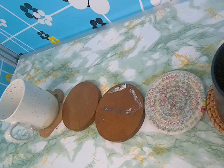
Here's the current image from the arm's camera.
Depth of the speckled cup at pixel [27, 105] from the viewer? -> Close to 34.1 cm.
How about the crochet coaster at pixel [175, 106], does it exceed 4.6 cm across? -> yes
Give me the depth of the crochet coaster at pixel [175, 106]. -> Roughly 27.9 cm.
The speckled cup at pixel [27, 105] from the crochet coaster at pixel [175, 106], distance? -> Just about 29.1 cm.
